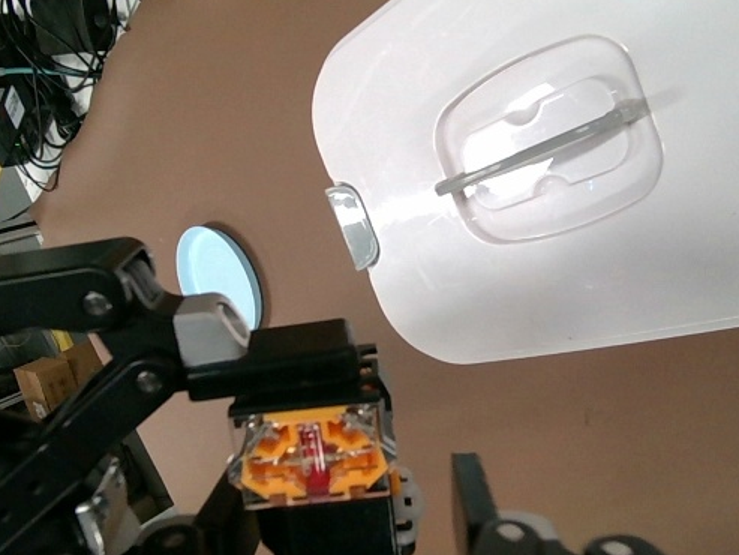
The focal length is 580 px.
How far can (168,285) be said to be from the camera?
3.213ft

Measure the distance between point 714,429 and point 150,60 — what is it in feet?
2.633

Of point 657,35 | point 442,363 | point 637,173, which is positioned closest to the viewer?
point 657,35

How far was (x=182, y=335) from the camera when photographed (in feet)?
0.493

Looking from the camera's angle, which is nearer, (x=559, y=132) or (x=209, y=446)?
(x=559, y=132)

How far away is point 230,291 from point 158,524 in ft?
2.424

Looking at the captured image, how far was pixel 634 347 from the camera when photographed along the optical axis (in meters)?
0.478

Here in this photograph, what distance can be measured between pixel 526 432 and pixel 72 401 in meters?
0.498

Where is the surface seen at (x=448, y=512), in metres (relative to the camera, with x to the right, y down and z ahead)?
(0.096, 0.282, 0.696)

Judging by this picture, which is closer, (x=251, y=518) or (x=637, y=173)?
(x=251, y=518)

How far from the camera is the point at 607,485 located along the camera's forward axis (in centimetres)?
53.6

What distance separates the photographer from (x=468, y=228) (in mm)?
369

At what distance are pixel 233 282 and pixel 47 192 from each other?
2.035 ft

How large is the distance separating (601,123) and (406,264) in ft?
0.545

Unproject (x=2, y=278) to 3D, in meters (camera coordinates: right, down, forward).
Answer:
(-0.090, 0.000, 0.145)

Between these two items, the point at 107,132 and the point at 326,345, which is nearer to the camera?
the point at 326,345

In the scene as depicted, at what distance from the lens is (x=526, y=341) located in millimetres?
370

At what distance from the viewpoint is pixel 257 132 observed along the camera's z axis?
2.325 ft

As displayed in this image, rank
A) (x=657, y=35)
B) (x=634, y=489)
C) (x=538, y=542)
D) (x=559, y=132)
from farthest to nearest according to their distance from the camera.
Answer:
1. (x=634, y=489)
2. (x=559, y=132)
3. (x=657, y=35)
4. (x=538, y=542)

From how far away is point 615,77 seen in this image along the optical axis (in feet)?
0.934

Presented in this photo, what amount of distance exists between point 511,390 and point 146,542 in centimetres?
50.1

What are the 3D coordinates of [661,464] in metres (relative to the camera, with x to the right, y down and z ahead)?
(0.254, 0.162, 0.494)

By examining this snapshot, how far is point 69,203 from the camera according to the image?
1142 mm
